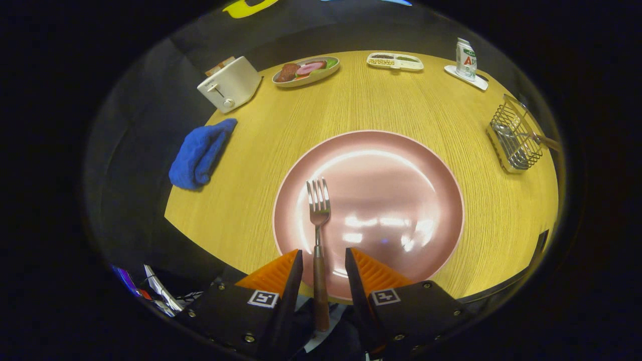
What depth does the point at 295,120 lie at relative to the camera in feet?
0.85

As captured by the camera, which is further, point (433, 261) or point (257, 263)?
point (257, 263)

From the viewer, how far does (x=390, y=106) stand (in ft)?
0.71

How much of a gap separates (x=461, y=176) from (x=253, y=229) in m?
0.28

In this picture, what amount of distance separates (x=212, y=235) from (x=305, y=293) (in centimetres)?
18.7

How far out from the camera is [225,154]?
0.29 meters

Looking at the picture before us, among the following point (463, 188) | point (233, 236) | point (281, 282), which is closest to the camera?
point (281, 282)

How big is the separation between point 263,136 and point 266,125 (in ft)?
0.11

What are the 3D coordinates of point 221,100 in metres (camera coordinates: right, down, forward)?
(-0.268, -0.257, 0.305)

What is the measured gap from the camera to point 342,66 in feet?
1.06

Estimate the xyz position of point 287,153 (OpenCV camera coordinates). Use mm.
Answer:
(-55, -56, 231)

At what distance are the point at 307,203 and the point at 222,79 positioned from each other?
394 millimetres

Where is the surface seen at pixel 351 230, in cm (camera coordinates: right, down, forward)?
(2.8, 5.1, 16.2)

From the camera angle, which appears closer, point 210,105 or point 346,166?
point 346,166

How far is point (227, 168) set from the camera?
0.870 feet

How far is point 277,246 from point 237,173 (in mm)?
169

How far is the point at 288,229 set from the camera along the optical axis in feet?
0.56

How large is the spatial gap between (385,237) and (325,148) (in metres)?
0.13

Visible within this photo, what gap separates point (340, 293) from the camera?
0.406ft

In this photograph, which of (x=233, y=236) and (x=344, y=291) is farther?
(x=233, y=236)

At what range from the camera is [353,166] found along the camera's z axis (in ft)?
0.60

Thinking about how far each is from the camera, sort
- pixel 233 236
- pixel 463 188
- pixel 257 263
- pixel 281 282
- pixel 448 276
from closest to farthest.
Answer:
pixel 281 282, pixel 448 276, pixel 463 188, pixel 257 263, pixel 233 236

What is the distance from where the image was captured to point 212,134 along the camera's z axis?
25.8 centimetres
